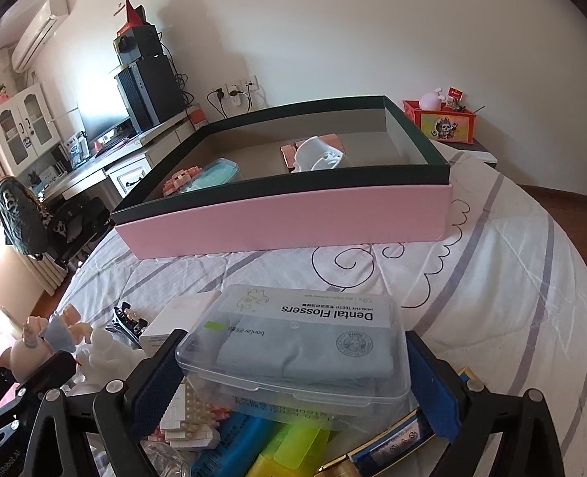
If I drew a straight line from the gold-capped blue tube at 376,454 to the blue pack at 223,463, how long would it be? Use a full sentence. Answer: distance from the gold-capped blue tube at 376,454 to the blue pack at 223,463 is roughly 66 millimetres
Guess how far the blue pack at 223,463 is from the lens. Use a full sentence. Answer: In camera coordinates, the blue pack at 223,463 has a depth of 76 millimetres.
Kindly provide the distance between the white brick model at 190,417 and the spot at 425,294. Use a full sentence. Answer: In the real scene, the white brick model at 190,417 and the spot at 425,294 are separated by 143 millimetres, point to point.
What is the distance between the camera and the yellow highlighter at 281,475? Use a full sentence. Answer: The range from the camera to the yellow highlighter at 281,475 is 69 millimetres.
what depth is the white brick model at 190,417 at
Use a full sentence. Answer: In camera coordinates, the white brick model at 190,417 has a depth of 87 millimetres.
